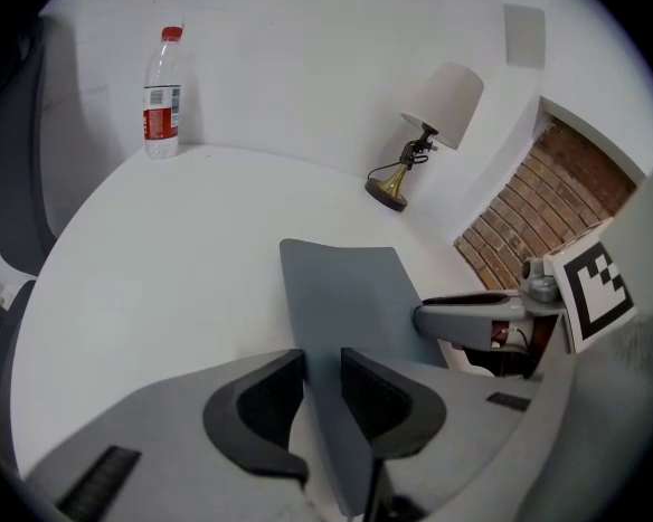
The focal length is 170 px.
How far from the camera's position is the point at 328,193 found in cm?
32.2

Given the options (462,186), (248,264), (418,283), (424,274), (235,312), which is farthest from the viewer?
(462,186)

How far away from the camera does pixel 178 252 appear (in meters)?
0.126

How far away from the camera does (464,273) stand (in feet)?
1.200

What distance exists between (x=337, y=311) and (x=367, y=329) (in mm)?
32

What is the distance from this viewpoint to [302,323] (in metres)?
0.128

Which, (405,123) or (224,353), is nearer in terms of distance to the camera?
(224,353)

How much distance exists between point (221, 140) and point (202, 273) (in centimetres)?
36.1

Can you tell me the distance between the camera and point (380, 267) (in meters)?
0.196

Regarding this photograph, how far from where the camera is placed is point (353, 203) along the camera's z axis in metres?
0.337

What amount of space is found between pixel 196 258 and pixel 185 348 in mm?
79

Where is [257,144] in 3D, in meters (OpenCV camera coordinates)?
(-0.163, -0.280, 0.340)

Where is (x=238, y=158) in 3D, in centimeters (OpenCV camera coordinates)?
(-18.1, -21.5, 29.4)

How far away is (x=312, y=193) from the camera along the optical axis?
0.296 metres

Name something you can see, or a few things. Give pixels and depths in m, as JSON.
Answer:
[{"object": "thin slab", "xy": [348, 302], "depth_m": 0.150}]

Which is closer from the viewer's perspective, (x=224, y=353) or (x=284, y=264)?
(x=224, y=353)

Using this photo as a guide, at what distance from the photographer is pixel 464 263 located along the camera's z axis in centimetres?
41.8

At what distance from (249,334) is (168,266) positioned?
95 mm
